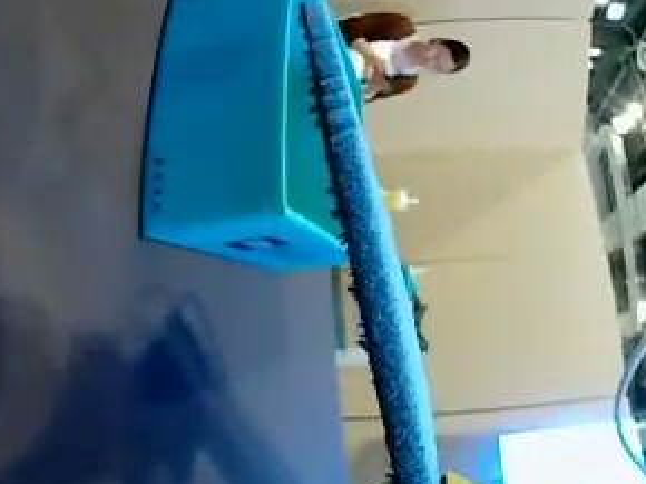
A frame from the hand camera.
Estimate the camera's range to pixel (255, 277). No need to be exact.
0.6 m

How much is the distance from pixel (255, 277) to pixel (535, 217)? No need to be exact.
2.2 m

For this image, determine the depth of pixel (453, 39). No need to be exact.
2.2 m

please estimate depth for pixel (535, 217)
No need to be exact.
2.4 m

